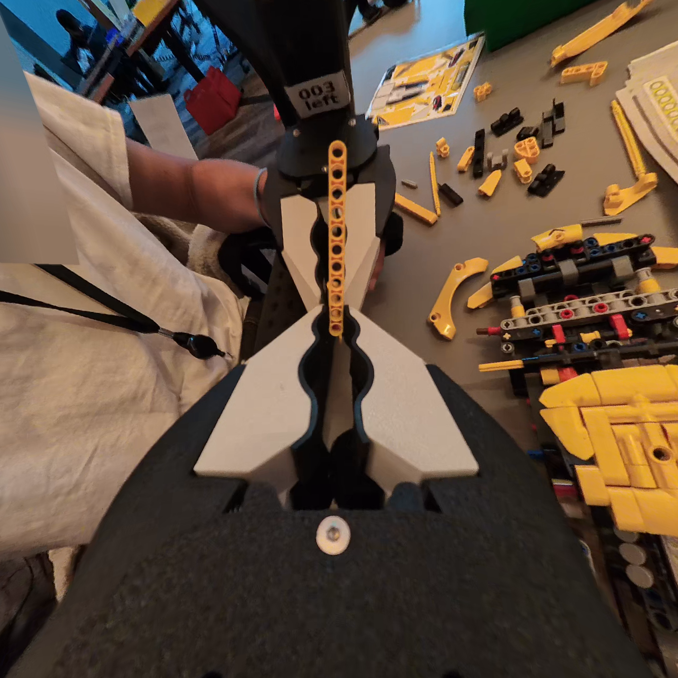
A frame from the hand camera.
measured distance point 297,455 to the long yellow beam at 337,235: 0.101 m
point 297,455 observed depth: 0.069 m
closer to viewer the long yellow beam at 337,235 vs point 271,221: the long yellow beam at 337,235
camera range to point 574,163: 0.231 m
